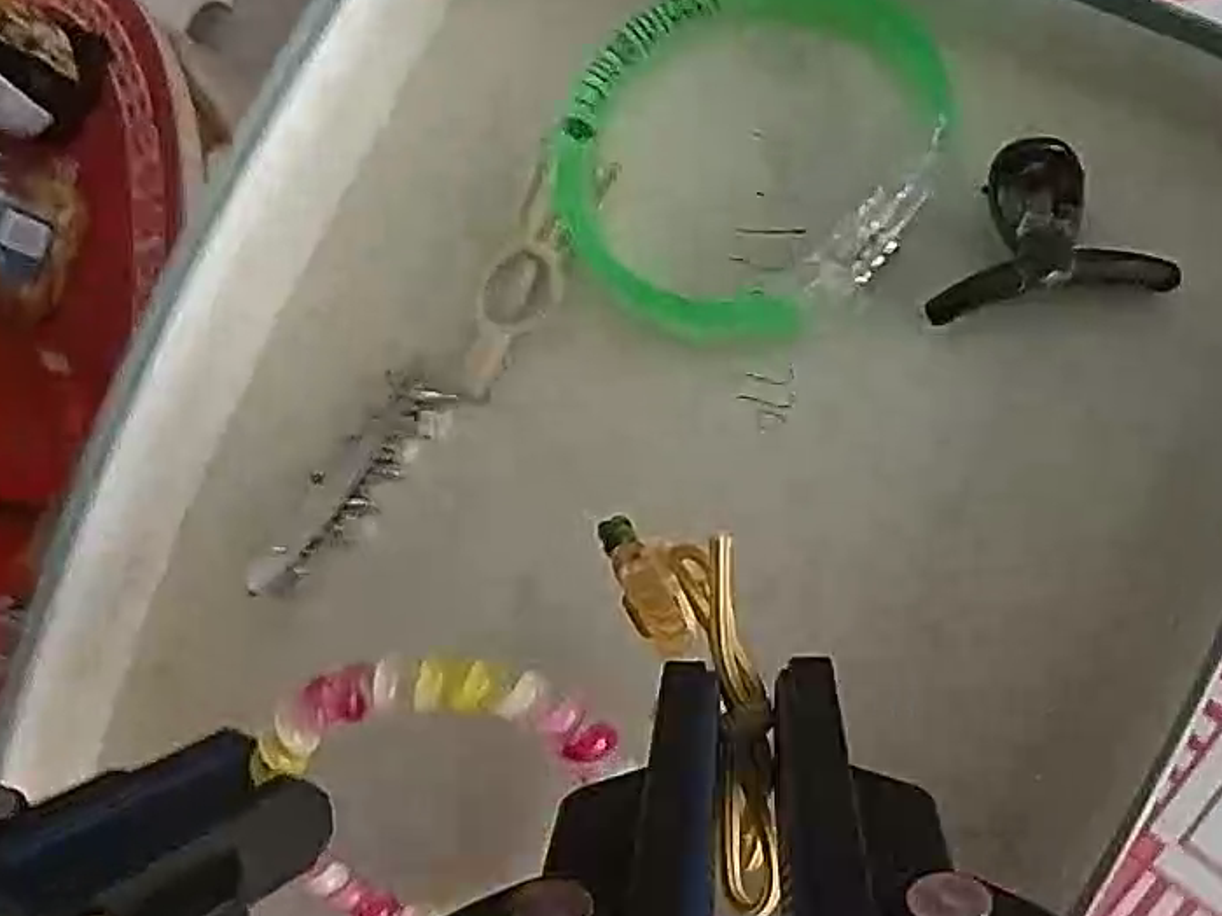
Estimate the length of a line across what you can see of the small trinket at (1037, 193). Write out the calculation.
Physical size ≈ 2.5 cm
Edges: (1029, 139), (1052, 289)
Apparent size = √((1052 - 1029)² + (289 - 139)²) = 152 px
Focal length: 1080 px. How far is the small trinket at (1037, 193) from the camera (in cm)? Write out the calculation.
Depth = focal length · physical size / apparent size = 1080 · 2.5 / 152 = 17.8 cm
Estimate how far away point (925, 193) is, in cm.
18.3
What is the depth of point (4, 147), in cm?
53.4
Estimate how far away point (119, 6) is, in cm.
60.0
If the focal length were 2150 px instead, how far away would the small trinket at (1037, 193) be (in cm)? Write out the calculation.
Depth = focal length · physical size / apparent size = 2150 · 2.5 / 152 = 35.4 cm
